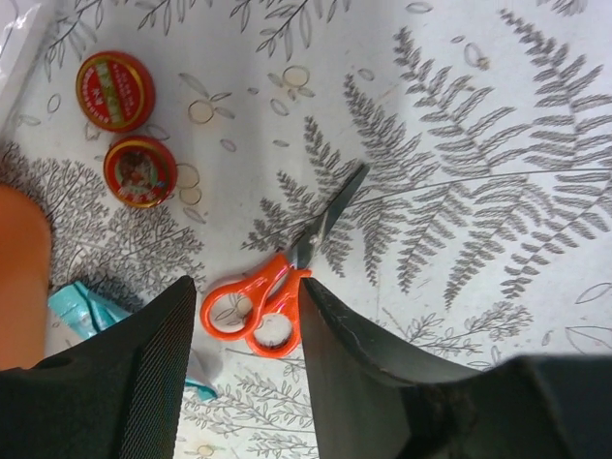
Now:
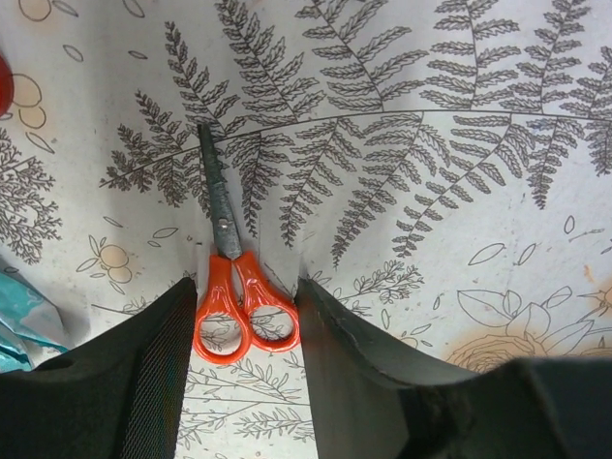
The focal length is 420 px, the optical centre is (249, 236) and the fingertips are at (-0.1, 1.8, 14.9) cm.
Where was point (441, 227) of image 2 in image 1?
[547, 270]
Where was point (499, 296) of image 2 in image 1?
[609, 332]
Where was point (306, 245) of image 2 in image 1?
[421, 291]
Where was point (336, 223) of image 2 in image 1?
[448, 270]
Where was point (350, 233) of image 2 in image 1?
[461, 279]
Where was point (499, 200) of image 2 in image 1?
[603, 245]
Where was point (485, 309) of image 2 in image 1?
[596, 344]
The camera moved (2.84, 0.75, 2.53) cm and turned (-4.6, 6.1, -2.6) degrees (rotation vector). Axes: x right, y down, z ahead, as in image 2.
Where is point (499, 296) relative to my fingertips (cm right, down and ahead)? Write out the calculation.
Match in image 1: (609, 332)
Lens distortion: small
Without the rotation = (609, 332) rotated by (4.6, -6.1, 2.6) degrees = (530, 305)
Shift in x = 530 − 499 = 31 px
Pixels from centre = 530 − 249 = 281 px
Depth = (focal length × move right − pixels from centre × move ahead) / shift = (420 × 2.84 − 281 × 2.53) / 31 = (1192.8 − 710.93) / 31 = 481.87 / 31 = 15.5 cm
Right of the camera = (x − centre x) × depth / focal length = (499 − 249) × 15.5 / 420 = 9.2 cm
Down from the camera = (y − centre y) × depth / focal length = (296 − 236) × 15.5 / 420 = 2.2 cm
From the fingertips = (right, down, depth) − fingertips = (9.2, 2.2, 15.5) − (-0.1, 1.8, 14.9) = (9.3, 0.4, 0.6) cm
Between the fingers? no
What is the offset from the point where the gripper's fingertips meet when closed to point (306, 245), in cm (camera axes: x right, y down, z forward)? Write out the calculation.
Match in image 1: (421, 291)
Lens distortion: small
Without the rotation = (421, 291) rotated by (4.6, -6.1, 2.6) degrees = (368, 262)
Shift in x = 368 − 306 = 62 px
Pixels from centre = 368 − 249 = 119 px
Depth = (focal length × move right − pixels from centre × move ahead) / shift = (420 × 2.84 − 119 × 2.53) / 62 = (1192.8 − 301.07) / 62 = 891.73 / 62 = 14.4 cm
Right of the camera = (x − centre x) × depth / focal length = (306 − 249) × 14.4 / 420 = 2.0 cm
Down from the camera = (y − centre y) × depth / focal length = (245 − 236) × 14.4 / 420 = 0.3 cm
From the fingertips = (right, down, depth) − fingertips = (2.0, 0.3, 14.4) − (-0.1, 1.8, 14.9) = (2.1, -1.5, -0.5) cm
Between the fingers? maybe
